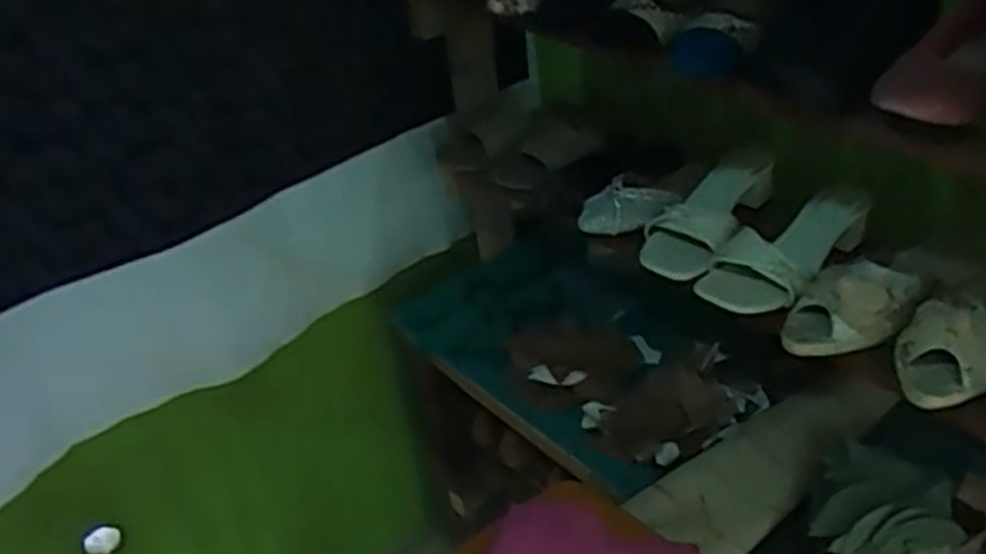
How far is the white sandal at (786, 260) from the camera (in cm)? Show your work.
Endpoints: (723, 309), (853, 190)
True span ≈ 18.7 cm
Span in the image = √((853 − 723)² + (309 − 190)²) = 176 px
Focal length ≈ 850 px
Distance from the camera = focal length × true span / span in the image = 850 × 18.7 / 176 = 90.3 cm
